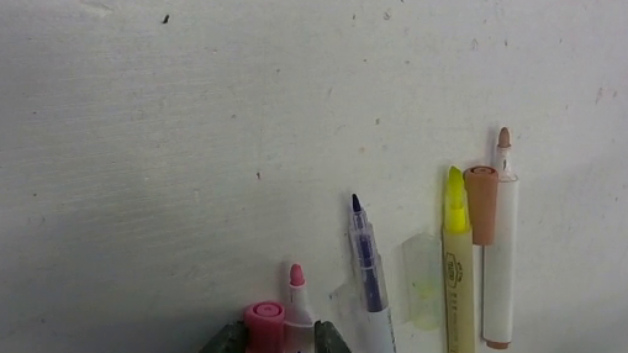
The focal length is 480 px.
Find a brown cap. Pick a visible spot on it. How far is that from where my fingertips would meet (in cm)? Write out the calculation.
Where the fingertips would meet: pixel (284, 326), depth ~ 14.8 cm
Brown cap: pixel (481, 204), depth ~ 18.6 cm
Ahead = object depth - fingertip depth = 18.6 - 14.8 = 3.8 cm
Right of the fingertips ~ 7.4 cm
Down from the fingertips ~ -4.1 cm
Straight-line distance = sqrt(ahead**2 + right**2 + down**2) = sqrt(3.8**2 + 7.4**2 + (-4.1)**2) = 9.3 cm
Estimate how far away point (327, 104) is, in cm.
14.0
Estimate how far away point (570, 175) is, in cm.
23.3
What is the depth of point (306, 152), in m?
0.142
